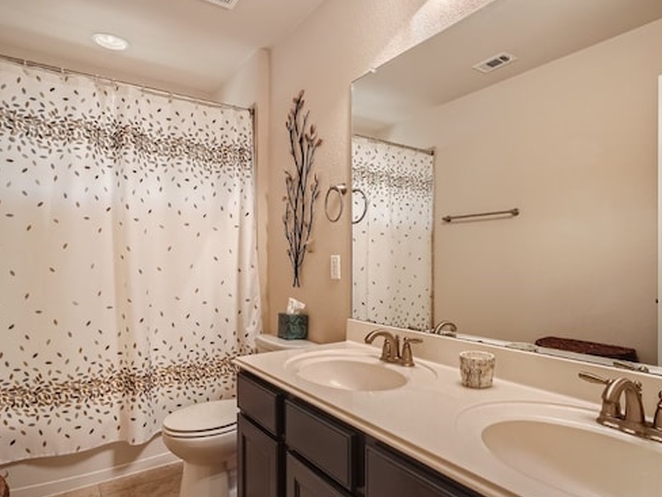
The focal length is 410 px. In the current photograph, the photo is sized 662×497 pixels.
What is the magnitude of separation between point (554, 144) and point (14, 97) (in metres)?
2.42

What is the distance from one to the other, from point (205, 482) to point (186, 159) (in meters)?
1.79

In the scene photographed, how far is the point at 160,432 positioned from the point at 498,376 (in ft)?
6.82

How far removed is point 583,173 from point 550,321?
0.43 m

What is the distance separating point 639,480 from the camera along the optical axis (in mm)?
766

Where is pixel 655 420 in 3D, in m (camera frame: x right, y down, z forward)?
(0.69, 0.36, 0.81)

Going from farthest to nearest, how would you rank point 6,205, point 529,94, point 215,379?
1. point 215,379
2. point 6,205
3. point 529,94

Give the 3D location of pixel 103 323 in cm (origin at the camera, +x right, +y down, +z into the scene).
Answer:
(-123, 41, 226)

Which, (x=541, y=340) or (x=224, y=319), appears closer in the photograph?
(x=541, y=340)

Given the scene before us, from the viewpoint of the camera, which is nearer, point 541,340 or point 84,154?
point 541,340

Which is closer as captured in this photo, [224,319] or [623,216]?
[623,216]

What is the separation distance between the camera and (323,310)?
7.03 feet

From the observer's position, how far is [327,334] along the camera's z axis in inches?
82.5

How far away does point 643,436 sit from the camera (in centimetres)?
80

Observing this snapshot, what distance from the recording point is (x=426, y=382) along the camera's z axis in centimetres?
126

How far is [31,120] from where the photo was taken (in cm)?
213

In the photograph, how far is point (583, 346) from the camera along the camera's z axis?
42.2 inches

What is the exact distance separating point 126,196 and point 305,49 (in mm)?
1305

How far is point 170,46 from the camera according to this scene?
8.86 ft

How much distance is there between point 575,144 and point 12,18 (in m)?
2.99

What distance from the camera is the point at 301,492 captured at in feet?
3.99

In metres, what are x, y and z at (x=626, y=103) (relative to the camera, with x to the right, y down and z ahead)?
(0.75, -0.37, 1.00)

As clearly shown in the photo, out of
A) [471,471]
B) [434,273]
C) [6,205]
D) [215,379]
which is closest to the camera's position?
[471,471]
